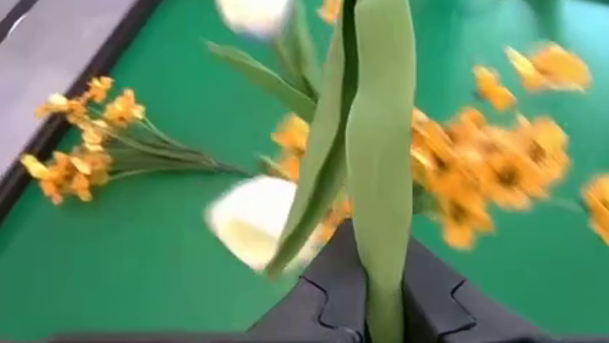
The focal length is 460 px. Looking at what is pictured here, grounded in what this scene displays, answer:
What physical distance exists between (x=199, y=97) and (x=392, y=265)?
525mm

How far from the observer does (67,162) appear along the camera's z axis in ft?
1.663

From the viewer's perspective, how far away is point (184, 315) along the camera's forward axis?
0.456 m

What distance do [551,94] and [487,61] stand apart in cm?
8.6

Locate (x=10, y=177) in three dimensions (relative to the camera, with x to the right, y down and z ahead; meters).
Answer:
(-0.329, 0.006, 0.528)

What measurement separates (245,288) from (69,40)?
1.702 meters

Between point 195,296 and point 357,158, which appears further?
point 195,296

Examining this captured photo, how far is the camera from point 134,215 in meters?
0.508

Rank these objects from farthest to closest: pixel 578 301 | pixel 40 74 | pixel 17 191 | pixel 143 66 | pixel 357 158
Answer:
pixel 40 74
pixel 143 66
pixel 17 191
pixel 578 301
pixel 357 158

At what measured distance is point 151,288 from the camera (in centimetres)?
47.0

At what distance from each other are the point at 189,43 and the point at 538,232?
481 millimetres

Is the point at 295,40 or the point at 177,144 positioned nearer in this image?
the point at 295,40

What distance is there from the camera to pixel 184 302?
0.462m

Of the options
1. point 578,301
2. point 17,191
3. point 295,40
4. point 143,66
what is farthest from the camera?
point 143,66

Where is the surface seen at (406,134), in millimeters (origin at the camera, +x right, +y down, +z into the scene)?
(20, -7, 90)

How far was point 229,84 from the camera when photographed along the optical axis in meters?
0.579

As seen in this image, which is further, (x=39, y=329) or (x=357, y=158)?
(x=39, y=329)

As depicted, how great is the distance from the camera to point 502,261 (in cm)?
45.3

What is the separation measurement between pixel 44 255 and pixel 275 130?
280 millimetres

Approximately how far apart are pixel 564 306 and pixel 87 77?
59.2cm

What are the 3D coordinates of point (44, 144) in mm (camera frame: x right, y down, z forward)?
(-296, -31, 537)

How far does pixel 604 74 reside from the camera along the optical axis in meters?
0.543

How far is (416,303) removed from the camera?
68 mm
